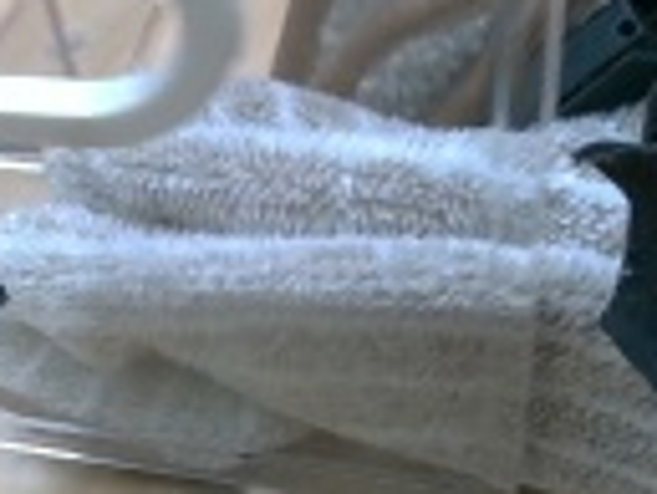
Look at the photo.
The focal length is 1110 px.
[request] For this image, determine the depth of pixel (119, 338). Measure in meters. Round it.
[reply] roughly 0.17 m
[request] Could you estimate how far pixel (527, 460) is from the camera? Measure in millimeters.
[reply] roughly 175 mm
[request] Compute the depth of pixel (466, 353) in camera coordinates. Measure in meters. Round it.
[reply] roughly 0.16 m
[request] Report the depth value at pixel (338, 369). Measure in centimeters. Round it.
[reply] roughly 17 cm
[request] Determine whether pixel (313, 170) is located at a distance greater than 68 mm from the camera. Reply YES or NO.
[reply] YES
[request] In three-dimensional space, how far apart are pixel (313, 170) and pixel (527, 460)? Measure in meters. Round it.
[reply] roughly 0.06 m
